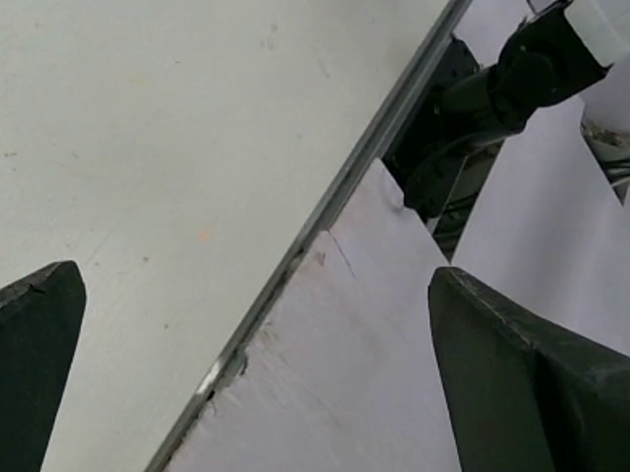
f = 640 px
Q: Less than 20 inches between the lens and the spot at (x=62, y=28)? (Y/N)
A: Y
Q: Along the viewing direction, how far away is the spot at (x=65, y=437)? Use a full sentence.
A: In this image, the depth of the spot at (x=65, y=437) is roughly 11.4 inches.
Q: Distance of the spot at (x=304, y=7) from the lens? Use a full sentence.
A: In this image, the depth of the spot at (x=304, y=7) is roughly 18.7 inches.
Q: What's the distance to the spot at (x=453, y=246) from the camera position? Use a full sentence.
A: The depth of the spot at (x=453, y=246) is 21.9 inches.
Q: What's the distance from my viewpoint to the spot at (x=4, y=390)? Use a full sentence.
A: As far as I can tell, the spot at (x=4, y=390) is 4.2 inches from the camera.
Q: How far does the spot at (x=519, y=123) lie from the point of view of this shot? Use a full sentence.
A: Relative to the camera, the spot at (x=519, y=123) sits at a depth of 20.1 inches.
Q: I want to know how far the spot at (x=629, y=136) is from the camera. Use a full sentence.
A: The range from the camera to the spot at (x=629, y=136) is 32.5 inches.
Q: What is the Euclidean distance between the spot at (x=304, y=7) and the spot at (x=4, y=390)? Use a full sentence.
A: The estimated distance from the spot at (x=4, y=390) to the spot at (x=304, y=7) is 16.6 inches.
